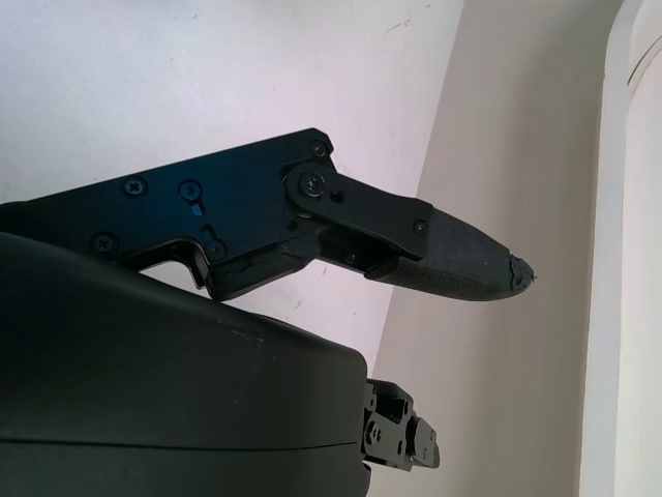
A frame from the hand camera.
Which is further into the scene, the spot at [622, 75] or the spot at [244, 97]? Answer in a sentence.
It's the spot at [622, 75].

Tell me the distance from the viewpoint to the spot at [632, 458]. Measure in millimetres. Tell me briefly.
Roughly 488mm.

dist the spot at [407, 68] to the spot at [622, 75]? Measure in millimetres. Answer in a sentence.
The distance is about 294mm.

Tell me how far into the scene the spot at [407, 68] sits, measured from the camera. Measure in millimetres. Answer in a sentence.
It's 538mm away.

